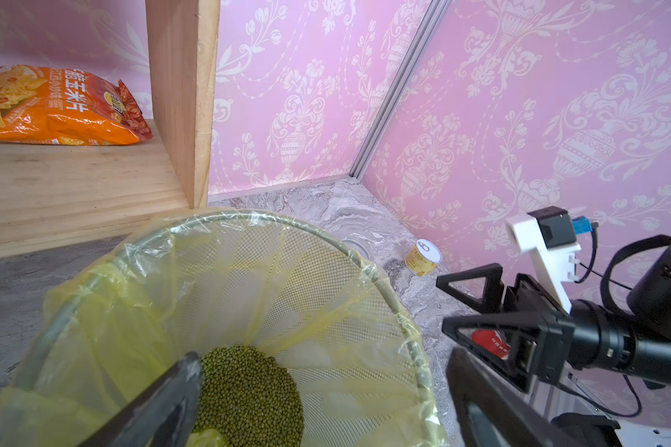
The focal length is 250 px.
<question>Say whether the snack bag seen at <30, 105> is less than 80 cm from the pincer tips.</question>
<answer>yes</answer>
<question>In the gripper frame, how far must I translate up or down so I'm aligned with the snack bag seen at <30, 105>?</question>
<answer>up: 7.0 cm</answer>
